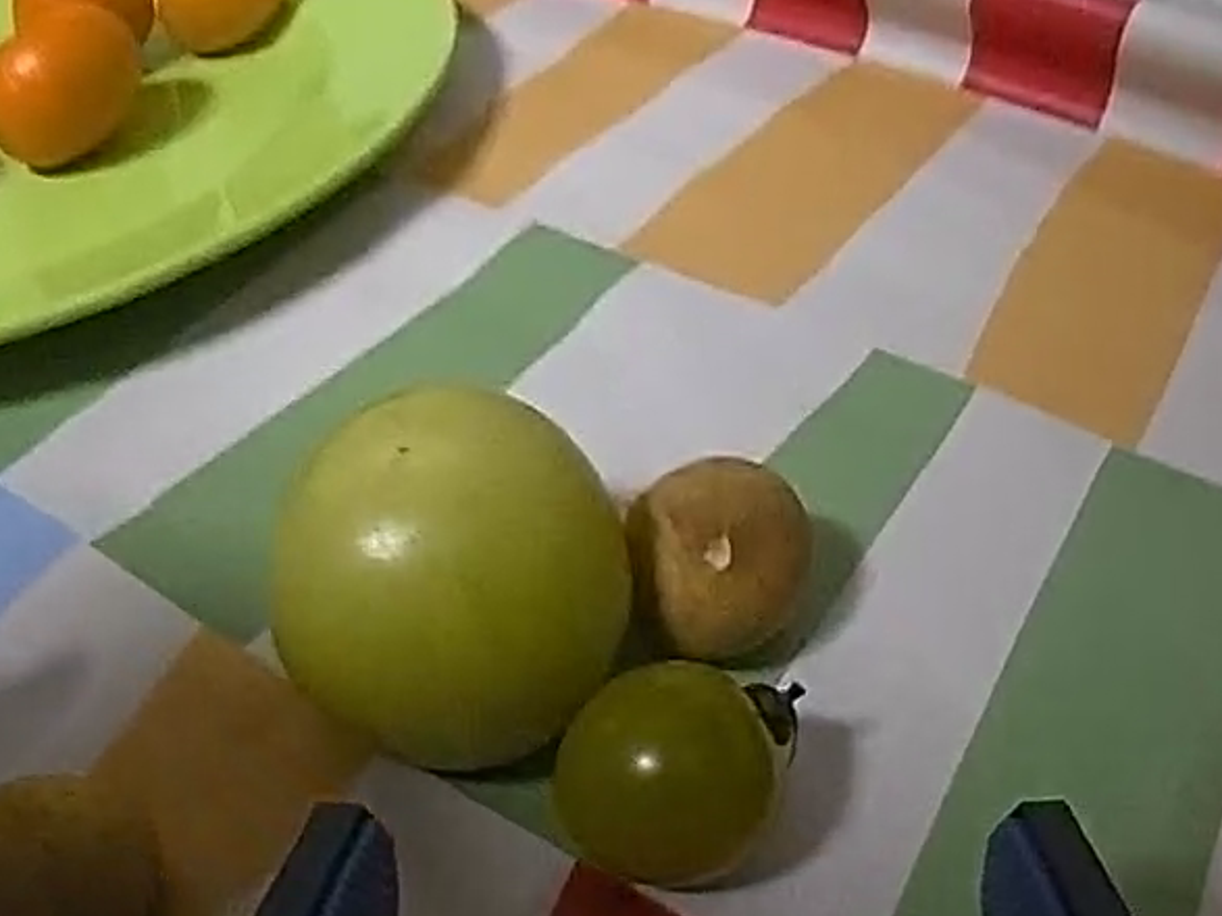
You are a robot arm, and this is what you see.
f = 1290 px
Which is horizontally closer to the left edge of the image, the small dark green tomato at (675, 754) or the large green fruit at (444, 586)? the large green fruit
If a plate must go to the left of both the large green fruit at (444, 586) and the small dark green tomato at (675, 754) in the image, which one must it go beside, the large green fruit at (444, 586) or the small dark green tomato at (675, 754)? the large green fruit
